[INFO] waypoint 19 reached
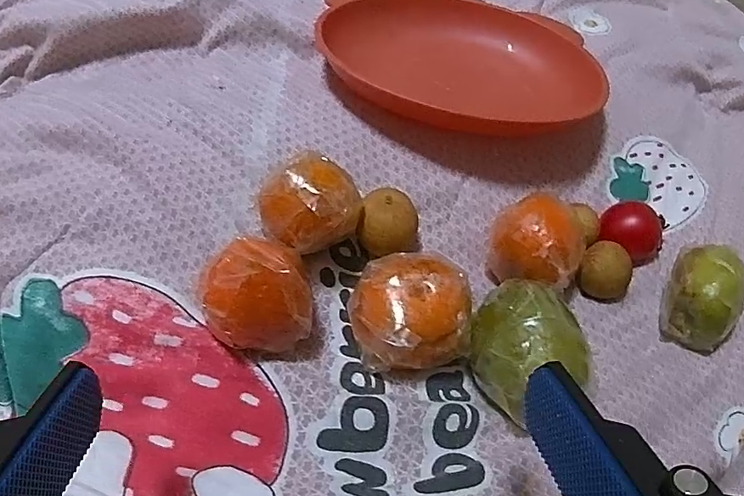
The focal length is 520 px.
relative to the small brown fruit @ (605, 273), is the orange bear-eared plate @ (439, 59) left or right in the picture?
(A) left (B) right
(A) left
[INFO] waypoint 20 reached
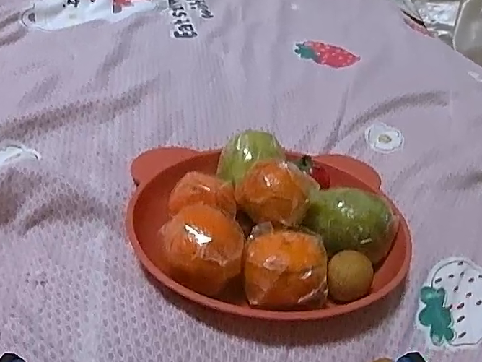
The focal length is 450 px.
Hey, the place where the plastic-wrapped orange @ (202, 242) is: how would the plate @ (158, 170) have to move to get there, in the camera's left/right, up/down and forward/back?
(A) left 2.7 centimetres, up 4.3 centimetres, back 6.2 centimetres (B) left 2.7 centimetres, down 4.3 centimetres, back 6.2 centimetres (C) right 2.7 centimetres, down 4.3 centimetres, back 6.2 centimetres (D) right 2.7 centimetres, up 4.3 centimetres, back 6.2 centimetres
(C) right 2.7 centimetres, down 4.3 centimetres, back 6.2 centimetres
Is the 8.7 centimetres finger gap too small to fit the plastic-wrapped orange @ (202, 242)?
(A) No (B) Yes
(A) No
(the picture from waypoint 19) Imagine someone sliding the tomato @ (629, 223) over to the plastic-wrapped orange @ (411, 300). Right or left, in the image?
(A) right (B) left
(B) left
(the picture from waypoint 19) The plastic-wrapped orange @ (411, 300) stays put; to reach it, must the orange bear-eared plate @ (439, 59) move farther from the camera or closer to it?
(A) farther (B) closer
(B) closer
